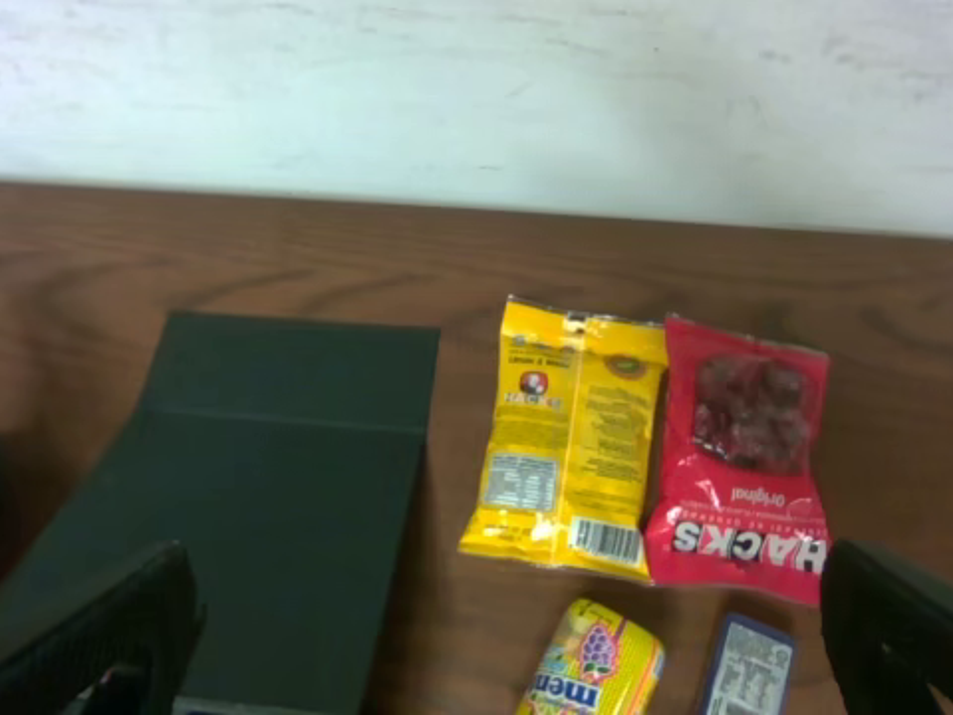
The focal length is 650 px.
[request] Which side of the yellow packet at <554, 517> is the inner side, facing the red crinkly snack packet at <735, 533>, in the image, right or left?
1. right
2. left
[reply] 1. right
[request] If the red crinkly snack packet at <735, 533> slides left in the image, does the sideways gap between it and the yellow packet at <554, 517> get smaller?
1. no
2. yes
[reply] 2. yes
